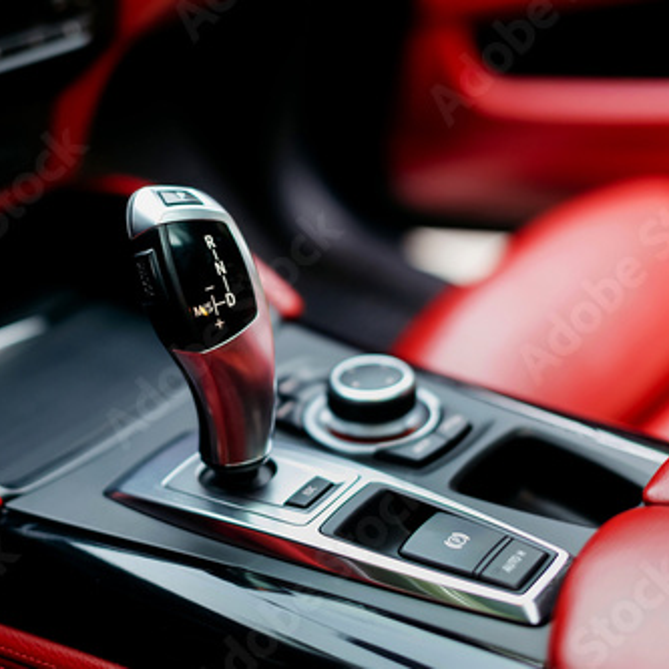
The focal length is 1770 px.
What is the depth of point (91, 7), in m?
1.011
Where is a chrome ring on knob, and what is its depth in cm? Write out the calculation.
Location: (366, 449)
Edges: (308, 430), (438, 422)
Size in the image = sqrt((438 - 308)**2 + (430 - 422)**2) = 130 px
Real size ~ 6.2 cm
Depth = focal length * real size / size in the image = 1770 * 6.2 / 130 = 84.4 cm
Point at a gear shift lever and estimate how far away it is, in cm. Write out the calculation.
Location: (209, 322)
Edges: (167, 187), (254, 477)
Size in the image = sqrt((254 - 167)**2 + (477 - 187)**2) = 303 px
Real size ~ 12.7 cm
Depth = focal length * real size / size in the image = 1770 * 12.7 / 303 = 74.2 cm
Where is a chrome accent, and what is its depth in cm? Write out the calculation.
Location: (330, 549)
Edges: (121, 481), (555, 593)
Size in the image = sqrt((555 - 121)**2 + (593 - 481)**2) = 448 px
Real size ~ 19.1 cm
Depth = focal length * real size / size in the image = 1770 * 19.1 / 448 = 75.5 cm
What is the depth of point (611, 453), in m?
0.813
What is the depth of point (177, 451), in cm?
83.0
